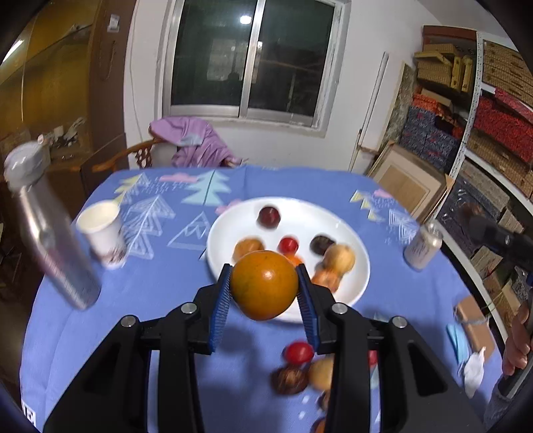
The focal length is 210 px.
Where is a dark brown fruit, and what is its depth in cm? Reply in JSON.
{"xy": [320, 242], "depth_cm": 33.2}
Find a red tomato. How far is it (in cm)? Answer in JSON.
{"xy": [298, 352], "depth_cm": 18.5}
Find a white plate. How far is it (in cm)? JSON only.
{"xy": [304, 220], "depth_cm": 39.7}
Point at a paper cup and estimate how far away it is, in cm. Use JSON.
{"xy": [106, 217], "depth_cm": 23.8}
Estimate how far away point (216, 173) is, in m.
0.516
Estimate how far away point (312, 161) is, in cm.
145.2
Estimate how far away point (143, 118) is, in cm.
104.3
